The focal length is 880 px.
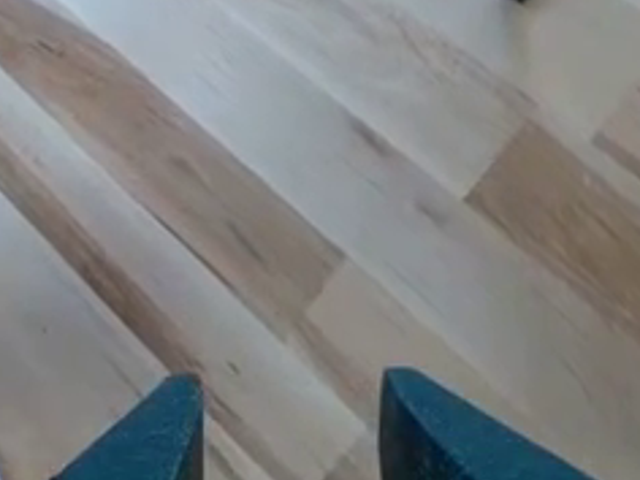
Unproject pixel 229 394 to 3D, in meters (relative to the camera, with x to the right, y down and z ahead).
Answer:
(-0.039, 0.064, 0.364)

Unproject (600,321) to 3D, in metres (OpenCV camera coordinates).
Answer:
(0.097, 0.029, 0.324)

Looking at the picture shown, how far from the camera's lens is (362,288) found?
35.2 centimetres

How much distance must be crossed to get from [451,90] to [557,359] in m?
0.11

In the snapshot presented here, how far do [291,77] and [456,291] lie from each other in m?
0.11

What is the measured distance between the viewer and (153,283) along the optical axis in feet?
1.25

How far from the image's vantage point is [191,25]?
388 millimetres

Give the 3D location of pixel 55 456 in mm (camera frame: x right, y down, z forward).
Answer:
(-120, 99, 386)

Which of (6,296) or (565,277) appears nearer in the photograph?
(565,277)

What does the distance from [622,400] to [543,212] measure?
0.07 metres

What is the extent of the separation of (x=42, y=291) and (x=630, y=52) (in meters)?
0.26

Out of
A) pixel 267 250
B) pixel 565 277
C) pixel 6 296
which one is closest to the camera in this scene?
pixel 565 277

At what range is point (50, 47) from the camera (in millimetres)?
410

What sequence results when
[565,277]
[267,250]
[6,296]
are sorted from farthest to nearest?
[6,296], [267,250], [565,277]

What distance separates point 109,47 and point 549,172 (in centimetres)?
20.2

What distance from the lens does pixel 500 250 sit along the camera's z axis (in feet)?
1.11

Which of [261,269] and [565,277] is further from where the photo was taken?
[261,269]

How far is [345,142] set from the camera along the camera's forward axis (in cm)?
36.0

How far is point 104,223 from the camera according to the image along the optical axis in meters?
0.39

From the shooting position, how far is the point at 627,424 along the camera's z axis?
0.32 metres

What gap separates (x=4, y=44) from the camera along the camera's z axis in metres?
0.42

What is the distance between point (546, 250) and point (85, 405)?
20.6 cm

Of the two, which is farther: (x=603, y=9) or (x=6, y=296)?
(x=6, y=296)
